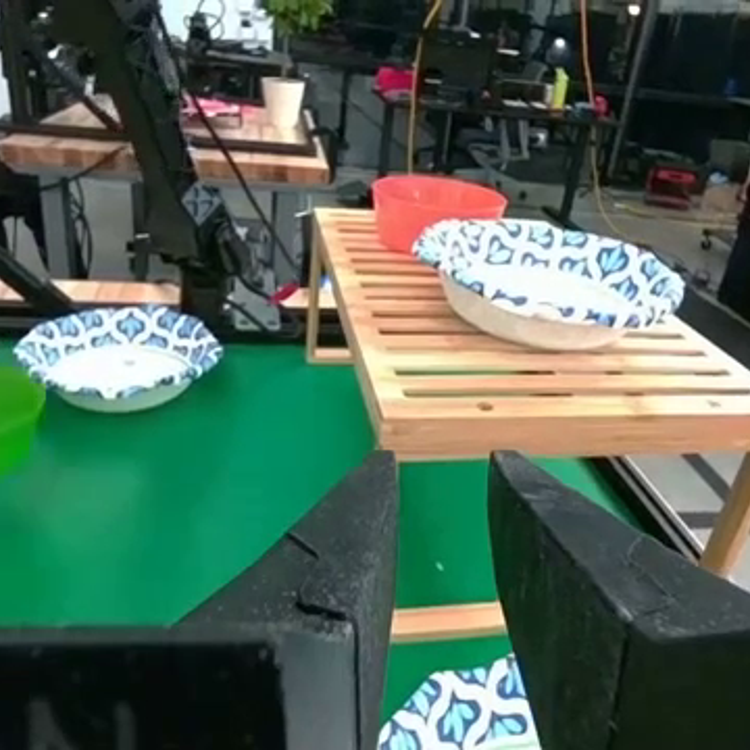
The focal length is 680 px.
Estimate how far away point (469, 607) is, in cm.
42.5
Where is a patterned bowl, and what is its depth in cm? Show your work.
Position in the image: (115, 357)
Opposite edges: (26, 367), (222, 352)
Apparent span = √((222 − 26)² + (367 − 352)²) = 197 px
Real span ≈ 16.1 cm
Distance from the camera = focal length × real span ÷ apparent span = 680 × 16.1 ÷ 197 = 55.6 cm
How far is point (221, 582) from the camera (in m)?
0.427
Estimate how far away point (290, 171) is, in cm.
126.4
